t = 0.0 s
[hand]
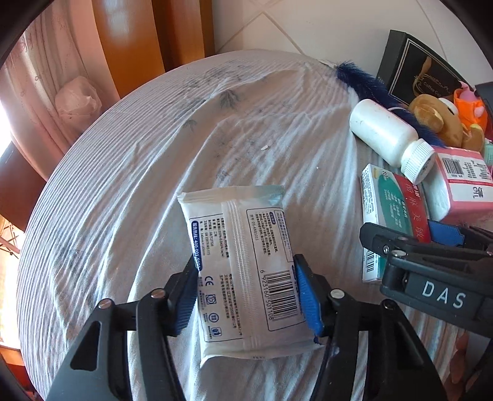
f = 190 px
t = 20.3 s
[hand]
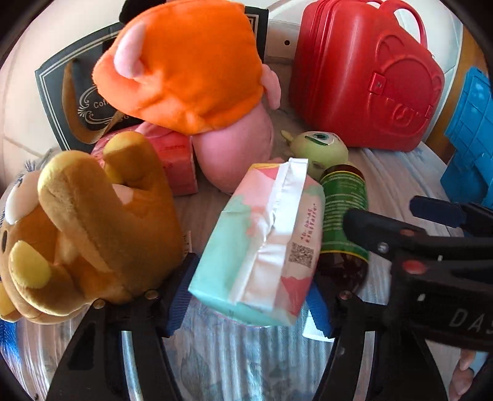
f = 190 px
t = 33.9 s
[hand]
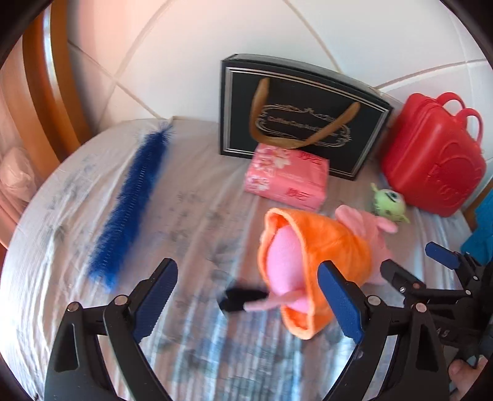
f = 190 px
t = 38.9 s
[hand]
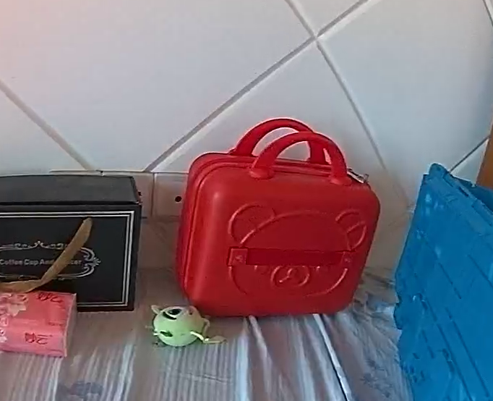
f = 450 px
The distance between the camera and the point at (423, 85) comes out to 79.8 centimeters.
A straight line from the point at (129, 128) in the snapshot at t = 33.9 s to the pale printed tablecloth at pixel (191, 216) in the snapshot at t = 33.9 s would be 34.1 centimeters long.
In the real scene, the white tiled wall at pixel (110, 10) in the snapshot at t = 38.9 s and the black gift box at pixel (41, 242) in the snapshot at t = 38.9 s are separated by 34.1 centimeters, point to point.
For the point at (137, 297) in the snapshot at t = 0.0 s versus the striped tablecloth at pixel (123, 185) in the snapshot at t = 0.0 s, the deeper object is the striped tablecloth at pixel (123, 185) in the snapshot at t = 0.0 s.
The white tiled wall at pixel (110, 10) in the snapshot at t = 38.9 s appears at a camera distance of 57.3 centimeters.
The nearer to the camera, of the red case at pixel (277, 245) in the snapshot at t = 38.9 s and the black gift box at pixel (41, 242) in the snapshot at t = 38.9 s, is the black gift box.
